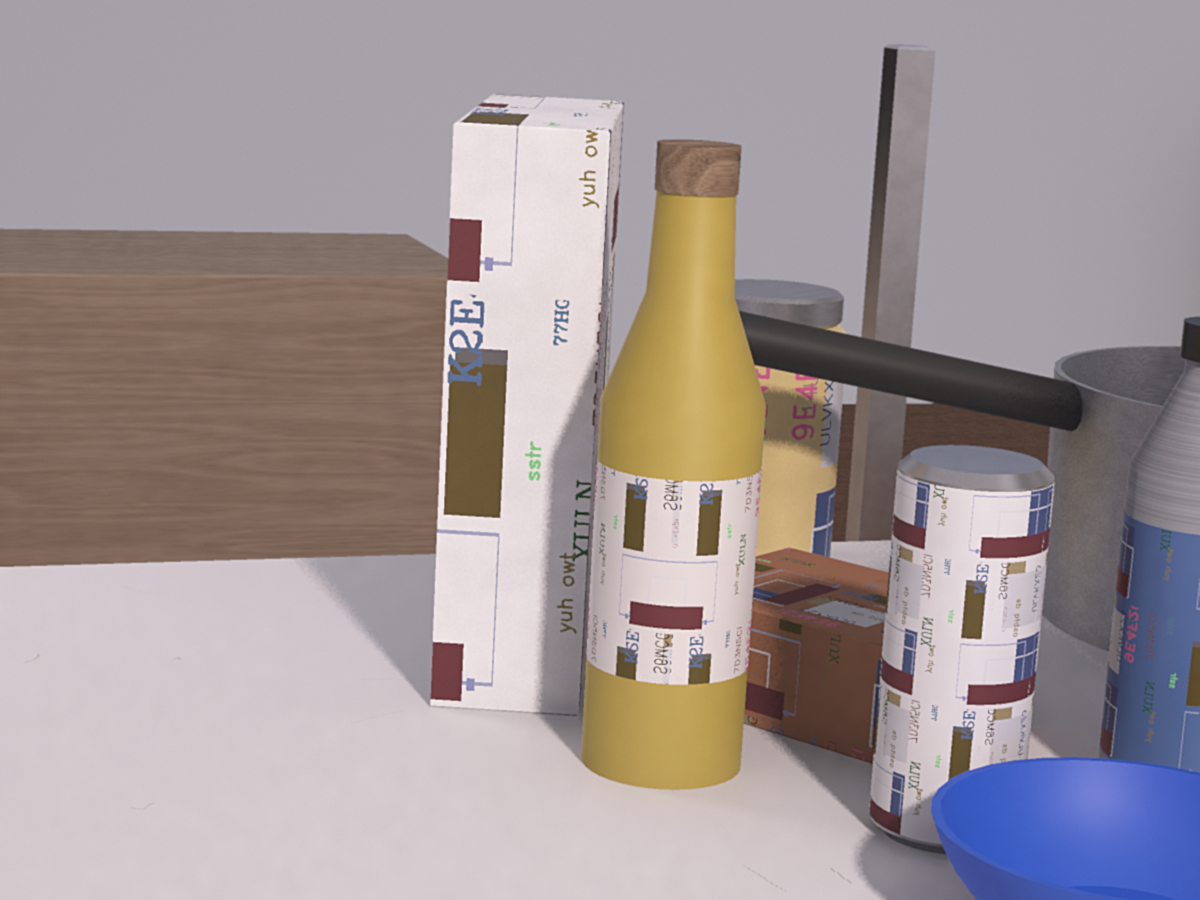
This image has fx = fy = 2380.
Tell me the distance from the viewpoint to the box at (523, 399). (Unit: millimeters) approximately 911 mm
Depth ordering question: the bottle at (677, 500) in front of the point at (794, 427) relative to the camera? yep
please estimate depth for the can at (957, 626)
(Unit: millimeters) approximately 794 mm
Estimate the camera's range to the point at (537, 520). (Unit: millimeters) approximately 920 mm
What's the range from the camera to the point at (344, 309), in millimeters? approximately 3557 mm
Camera distance of the point at (1016, 659), in millimeters? approximately 801 mm
For this image, determine the depth of the point at (1083, 519). (Unit: millimeters) approximately 1071 mm
What distance separates the point at (220, 729) from the camera, in millimeters? approximately 900 mm
